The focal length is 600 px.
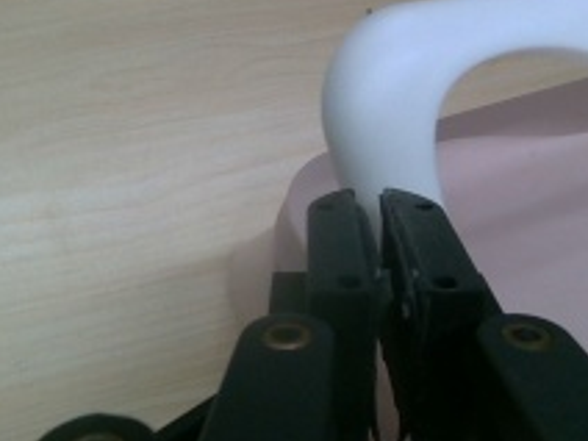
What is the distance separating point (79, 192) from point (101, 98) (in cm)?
4.9

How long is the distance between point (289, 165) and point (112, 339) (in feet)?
0.411

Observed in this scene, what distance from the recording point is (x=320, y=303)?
0.081 meters

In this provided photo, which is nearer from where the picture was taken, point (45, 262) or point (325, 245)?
point (325, 245)

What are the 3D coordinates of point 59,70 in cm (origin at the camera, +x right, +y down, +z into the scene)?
(-11.5, -7.4, 29.7)

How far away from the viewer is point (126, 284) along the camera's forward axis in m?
0.295

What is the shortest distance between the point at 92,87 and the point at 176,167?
0.186ft

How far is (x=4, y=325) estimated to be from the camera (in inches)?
10.97

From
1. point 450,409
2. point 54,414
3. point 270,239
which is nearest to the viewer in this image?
point 450,409

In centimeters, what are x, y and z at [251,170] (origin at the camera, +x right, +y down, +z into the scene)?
(-2.2, -2.6, 31.8)

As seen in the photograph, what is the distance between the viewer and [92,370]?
11.30 inches

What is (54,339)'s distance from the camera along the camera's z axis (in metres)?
0.284

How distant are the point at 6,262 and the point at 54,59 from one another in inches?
3.96

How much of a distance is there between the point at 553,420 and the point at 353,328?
1.13 inches

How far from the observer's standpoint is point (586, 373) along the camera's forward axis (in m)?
0.065

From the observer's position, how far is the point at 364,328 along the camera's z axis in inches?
3.18

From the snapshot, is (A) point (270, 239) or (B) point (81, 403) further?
(A) point (270, 239)

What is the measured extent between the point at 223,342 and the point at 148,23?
16.8 centimetres

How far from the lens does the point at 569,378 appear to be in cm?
6.5

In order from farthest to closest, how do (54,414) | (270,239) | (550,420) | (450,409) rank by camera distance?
(270,239) → (54,414) → (450,409) → (550,420)

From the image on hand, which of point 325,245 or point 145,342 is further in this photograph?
point 145,342

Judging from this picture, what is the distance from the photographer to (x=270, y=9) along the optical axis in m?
0.331

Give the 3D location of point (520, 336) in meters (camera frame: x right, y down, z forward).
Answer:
(0.028, 0.014, 0.074)
